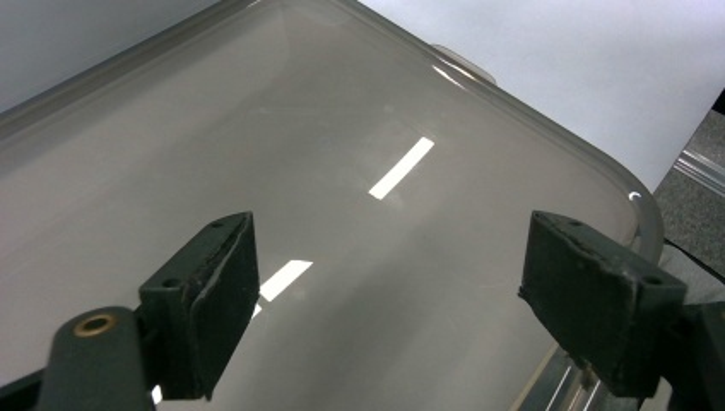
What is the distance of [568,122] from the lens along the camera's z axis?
0.187 meters

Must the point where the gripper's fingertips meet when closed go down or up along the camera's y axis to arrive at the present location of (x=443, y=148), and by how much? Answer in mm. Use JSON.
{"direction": "up", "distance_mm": 34}

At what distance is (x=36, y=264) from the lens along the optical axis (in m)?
0.132

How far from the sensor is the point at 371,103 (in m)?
0.181

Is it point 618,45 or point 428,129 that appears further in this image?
point 618,45

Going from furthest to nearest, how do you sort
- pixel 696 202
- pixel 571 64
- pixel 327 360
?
pixel 696 202 > pixel 571 64 > pixel 327 360

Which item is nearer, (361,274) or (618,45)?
(361,274)

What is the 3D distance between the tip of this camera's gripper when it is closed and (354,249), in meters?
0.035

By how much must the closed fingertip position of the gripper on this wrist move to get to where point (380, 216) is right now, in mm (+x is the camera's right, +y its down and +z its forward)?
(-2, -3, 39)

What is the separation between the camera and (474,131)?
0.585 feet

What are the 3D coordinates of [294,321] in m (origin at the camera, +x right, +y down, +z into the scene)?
(-0.024, 0.040, 0.130)

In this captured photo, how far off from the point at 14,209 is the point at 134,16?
0.099m

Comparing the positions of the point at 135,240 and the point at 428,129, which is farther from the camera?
the point at 428,129

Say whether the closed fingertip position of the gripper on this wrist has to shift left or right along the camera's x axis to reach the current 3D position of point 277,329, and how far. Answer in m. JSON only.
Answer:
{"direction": "left", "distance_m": 0.039}

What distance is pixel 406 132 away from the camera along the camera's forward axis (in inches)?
6.86

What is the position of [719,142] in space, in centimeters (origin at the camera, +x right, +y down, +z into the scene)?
(108.2, -19.0, 112.0)

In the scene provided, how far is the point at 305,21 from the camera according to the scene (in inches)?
8.11

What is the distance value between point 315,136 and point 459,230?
7.6 centimetres

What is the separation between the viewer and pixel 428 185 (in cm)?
16.1

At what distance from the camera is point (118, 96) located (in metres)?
0.170

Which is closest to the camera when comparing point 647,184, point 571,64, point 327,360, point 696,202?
point 327,360

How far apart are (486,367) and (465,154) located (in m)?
0.090

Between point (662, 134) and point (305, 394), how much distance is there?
0.685 ft

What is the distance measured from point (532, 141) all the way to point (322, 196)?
0.343 feet

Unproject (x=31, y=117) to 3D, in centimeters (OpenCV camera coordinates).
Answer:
(-14.3, -3.8, 15.9)

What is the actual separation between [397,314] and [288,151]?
83mm

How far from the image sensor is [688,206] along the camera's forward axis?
1006 millimetres
